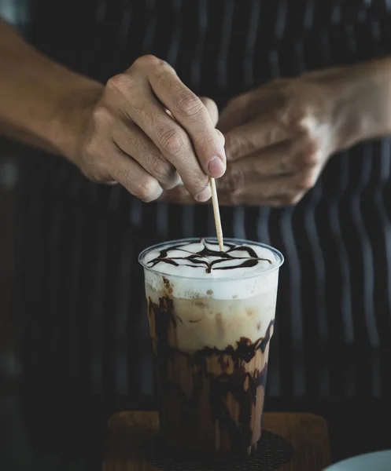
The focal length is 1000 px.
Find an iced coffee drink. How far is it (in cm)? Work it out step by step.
Location: (211, 341)
Edge pixels: (211, 239), (212, 454)
Apparent span = sqrt((212 - 211)^2 + (454 - 239)^2) = 215 px
Actual span ≈ 14.1 cm
Distance = focal length * actual span / apparent span = 1000 * 14.1 / 215 = 65.6 cm
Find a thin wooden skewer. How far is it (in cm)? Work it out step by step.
Location: (216, 213)
Edge pixels: (211, 177), (222, 251)
Apparent span = sqrt((222 - 211)^2 + (251 - 177)^2) = 75 px
Actual span ≈ 4.9 cm
Distance = focal length * actual span / apparent span = 1000 * 4.9 / 75 = 65.3 cm
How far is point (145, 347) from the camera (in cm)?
88.8
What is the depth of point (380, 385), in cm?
90.6
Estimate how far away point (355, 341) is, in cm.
89.9
